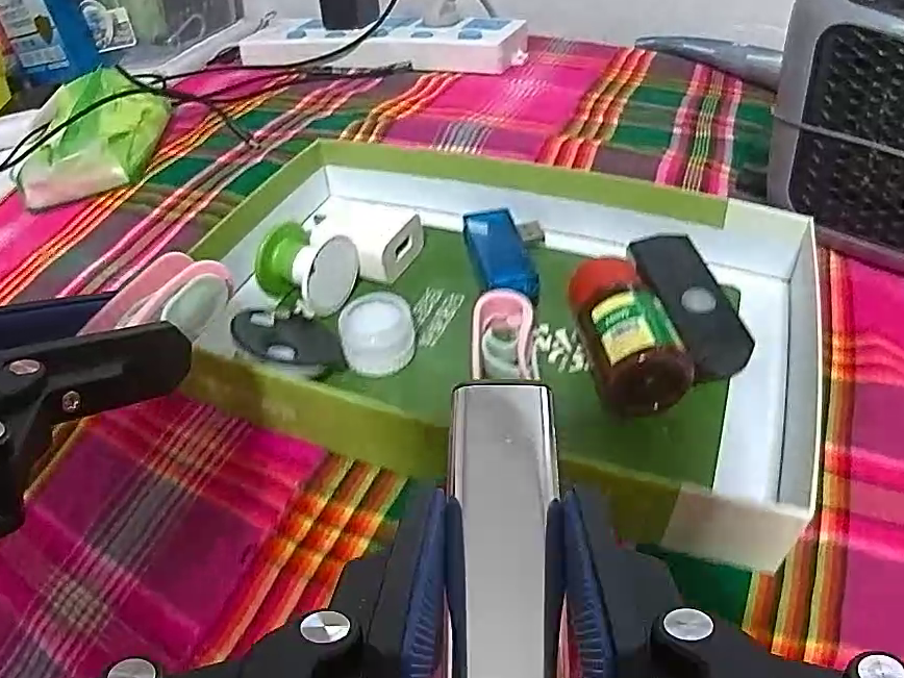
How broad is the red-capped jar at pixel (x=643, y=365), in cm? Looks like 3.0 centimetres.
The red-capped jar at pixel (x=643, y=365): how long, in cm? It comes to about 5.9 centimetres.
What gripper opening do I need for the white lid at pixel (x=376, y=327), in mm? Just about 27 millimetres.
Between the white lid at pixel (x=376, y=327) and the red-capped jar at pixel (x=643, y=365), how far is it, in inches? Around 3.7 inches.
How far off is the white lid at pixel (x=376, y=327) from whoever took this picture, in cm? Maybe 22.6 centimetres.
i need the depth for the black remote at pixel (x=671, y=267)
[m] I'd estimate 0.238 metres.
